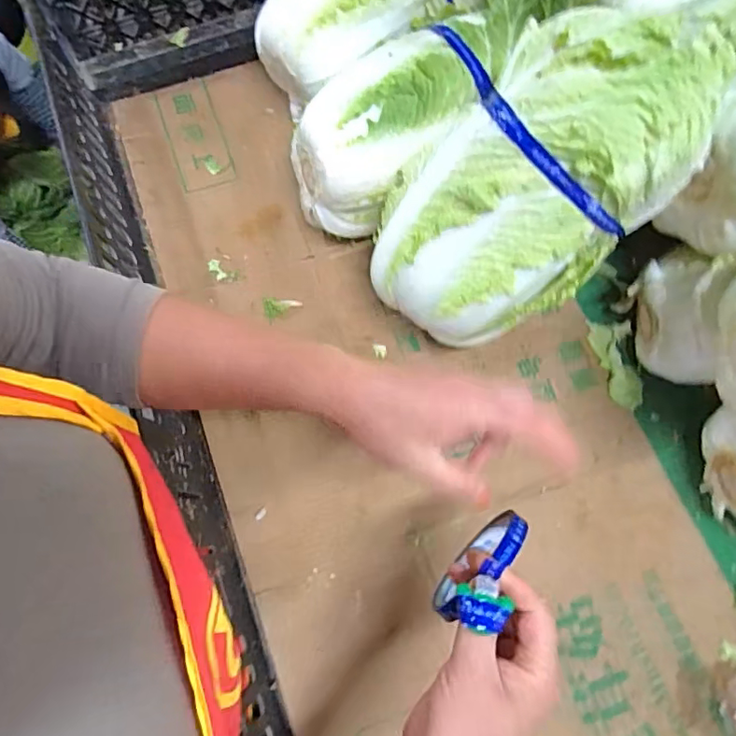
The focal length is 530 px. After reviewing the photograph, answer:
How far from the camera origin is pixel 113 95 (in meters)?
0.689

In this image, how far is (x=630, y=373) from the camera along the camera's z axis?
591 mm

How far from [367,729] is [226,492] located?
0.839 feet

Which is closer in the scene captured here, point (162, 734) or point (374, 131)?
point (162, 734)

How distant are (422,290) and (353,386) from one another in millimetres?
187

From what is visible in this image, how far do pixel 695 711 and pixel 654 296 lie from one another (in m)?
0.381

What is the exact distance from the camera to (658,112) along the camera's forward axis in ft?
1.220

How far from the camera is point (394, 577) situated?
53.0cm

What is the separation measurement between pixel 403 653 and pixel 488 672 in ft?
0.802

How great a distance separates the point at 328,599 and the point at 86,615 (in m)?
0.368

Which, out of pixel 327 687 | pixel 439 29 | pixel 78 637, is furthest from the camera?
pixel 439 29

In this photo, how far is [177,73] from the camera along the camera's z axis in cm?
69.5

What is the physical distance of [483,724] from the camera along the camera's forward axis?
11.15 inches

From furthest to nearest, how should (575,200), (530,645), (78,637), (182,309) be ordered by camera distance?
1. (575,200)
2. (182,309)
3. (530,645)
4. (78,637)

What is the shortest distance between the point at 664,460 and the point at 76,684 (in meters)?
0.568

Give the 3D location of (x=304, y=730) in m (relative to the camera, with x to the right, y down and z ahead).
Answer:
(-0.060, 0.329, 0.477)

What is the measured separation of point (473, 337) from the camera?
1.706 ft

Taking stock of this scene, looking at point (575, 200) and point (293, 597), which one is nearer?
point (575, 200)

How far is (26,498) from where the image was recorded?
0.613ft

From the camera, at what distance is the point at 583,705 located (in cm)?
49.5

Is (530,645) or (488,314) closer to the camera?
(530,645)

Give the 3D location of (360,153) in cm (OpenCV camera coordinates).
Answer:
(-0.9, -20.7, 51.9)

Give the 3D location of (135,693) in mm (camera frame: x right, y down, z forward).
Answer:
(-84, 117, 186)
